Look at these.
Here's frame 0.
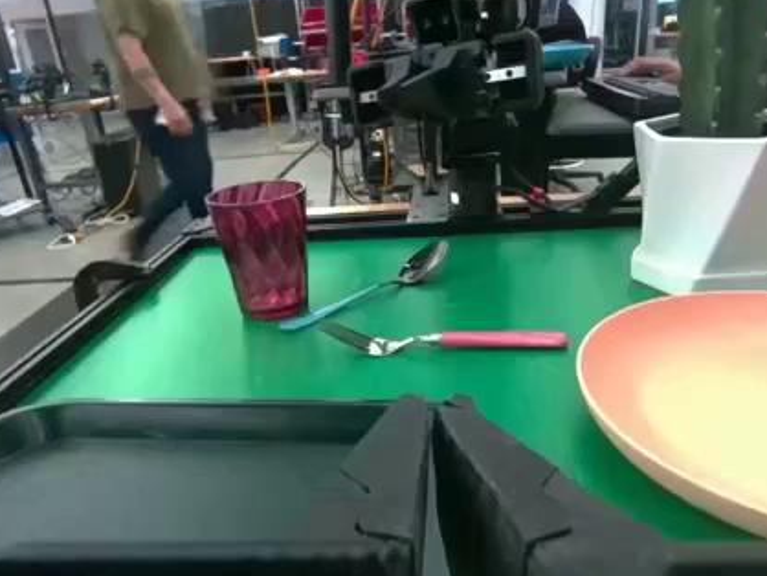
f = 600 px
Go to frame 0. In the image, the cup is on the left.
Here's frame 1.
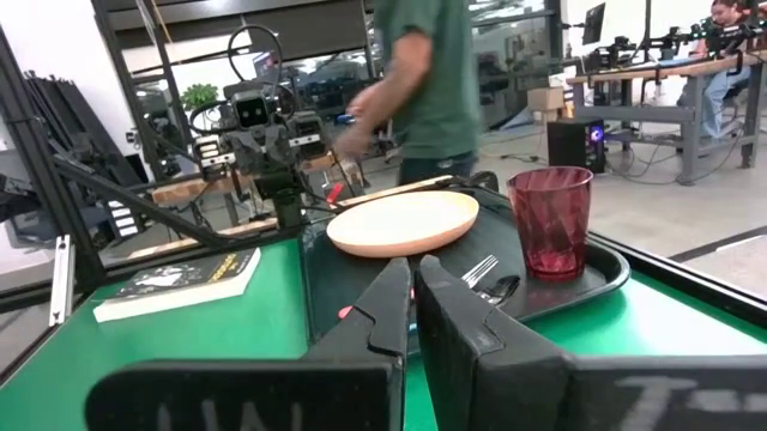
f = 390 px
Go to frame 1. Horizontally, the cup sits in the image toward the right.
